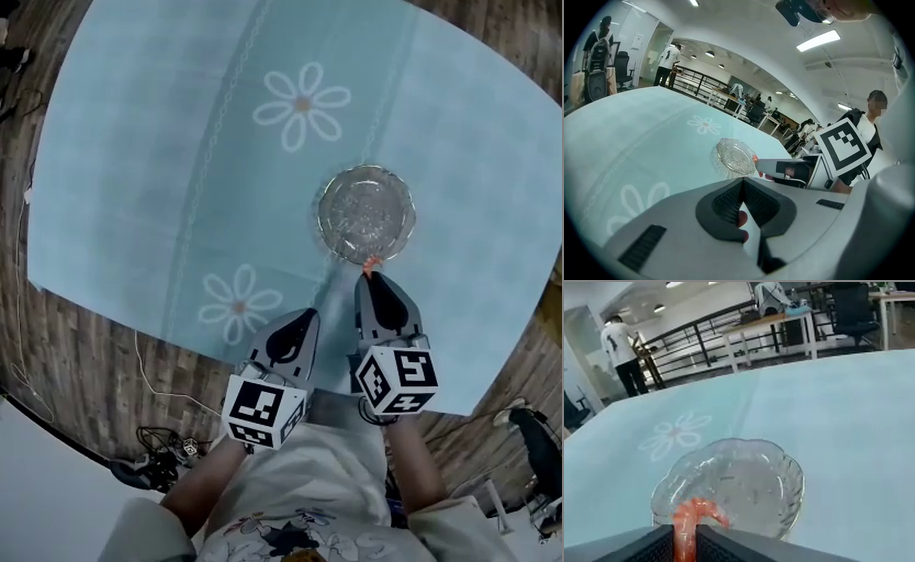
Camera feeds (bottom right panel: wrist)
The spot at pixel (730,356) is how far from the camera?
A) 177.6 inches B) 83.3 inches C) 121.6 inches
B
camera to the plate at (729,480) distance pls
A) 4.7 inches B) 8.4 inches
B
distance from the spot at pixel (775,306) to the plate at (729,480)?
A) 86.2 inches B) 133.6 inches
A
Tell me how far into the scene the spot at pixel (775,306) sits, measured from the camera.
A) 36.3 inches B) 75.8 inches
B
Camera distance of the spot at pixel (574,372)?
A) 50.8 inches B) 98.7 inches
B
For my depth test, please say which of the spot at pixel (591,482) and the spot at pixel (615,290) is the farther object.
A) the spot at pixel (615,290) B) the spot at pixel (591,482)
A
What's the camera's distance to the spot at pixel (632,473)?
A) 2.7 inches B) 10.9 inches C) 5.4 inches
B
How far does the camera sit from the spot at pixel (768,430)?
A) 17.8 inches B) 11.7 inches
B
